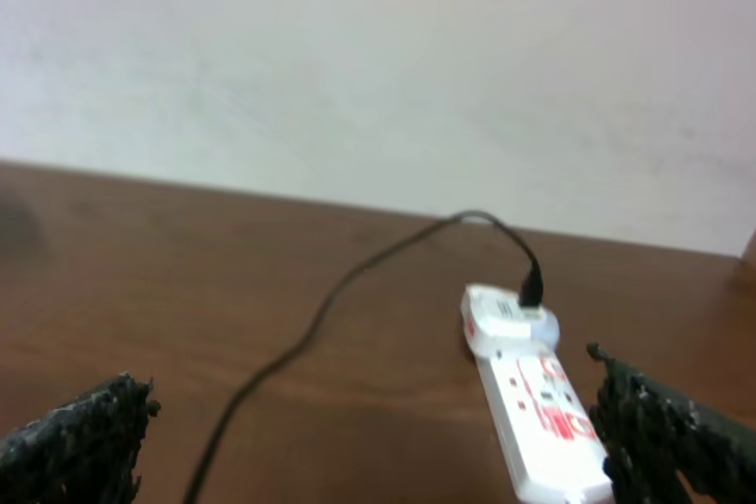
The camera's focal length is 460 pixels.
For the arm to point straight at the white adapter seen at (555, 454), its up/down shift in the gripper's own frame is 164 mm down.
In the pointing direction, the distance still to close between the jaws and the white adapter seen at (555, 454) is 134 mm.
The left/right gap between the gripper fingers and the white adapter seen at (555, 454) measures 122 mm right.
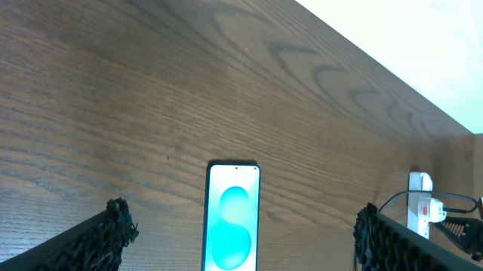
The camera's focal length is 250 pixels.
In the pointing direction, the distance still to close between the jaws and the phone seen at (232, 194) is 170 mm.
The left/right gap between the gripper fingers and the phone seen at (232, 194) measures 14 mm left.
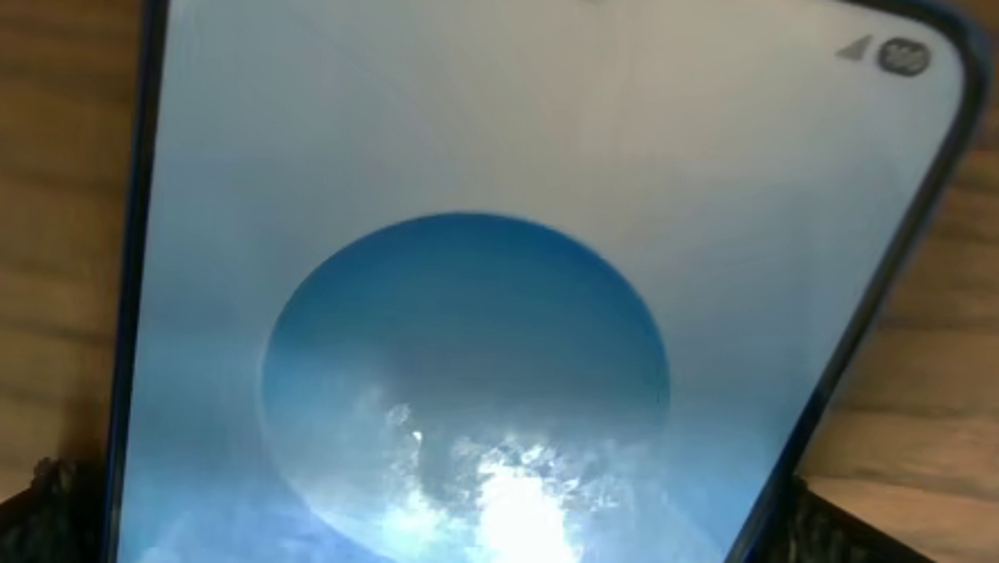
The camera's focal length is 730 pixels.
The left/right gap between the gripper fingers and the phone seen at (550, 140) measures 13 mm right.
